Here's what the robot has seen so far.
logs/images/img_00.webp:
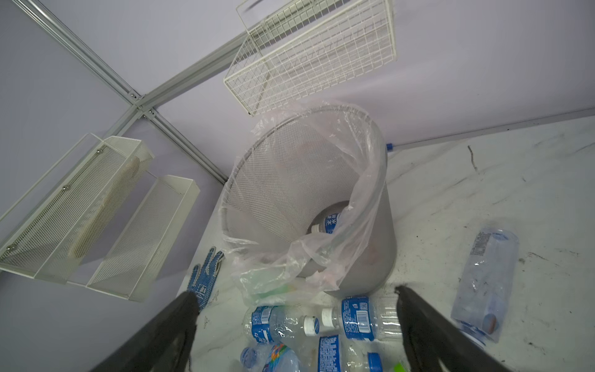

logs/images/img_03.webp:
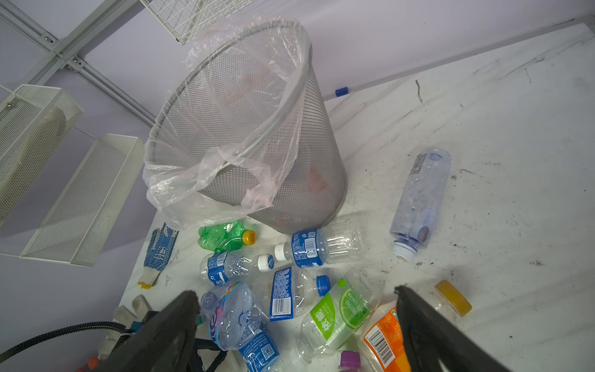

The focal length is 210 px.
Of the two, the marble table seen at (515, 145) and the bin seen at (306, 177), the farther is the marble table.
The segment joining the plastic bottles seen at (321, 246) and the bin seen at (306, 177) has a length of 12.6 centimetres.
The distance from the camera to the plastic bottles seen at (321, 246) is 35.1 centimetres.
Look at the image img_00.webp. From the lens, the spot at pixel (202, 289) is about 63.0 centimetres away.
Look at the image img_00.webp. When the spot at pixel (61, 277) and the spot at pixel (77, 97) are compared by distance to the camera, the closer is the spot at pixel (61, 277).
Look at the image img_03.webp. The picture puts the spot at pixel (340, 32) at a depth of 48.3 centimetres.
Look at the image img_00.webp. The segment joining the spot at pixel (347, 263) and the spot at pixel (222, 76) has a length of 53.4 centimetres.
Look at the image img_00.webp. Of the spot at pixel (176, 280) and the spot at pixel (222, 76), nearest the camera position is the spot at pixel (222, 76).
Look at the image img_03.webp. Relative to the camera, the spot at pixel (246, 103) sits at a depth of 42.5 centimetres.
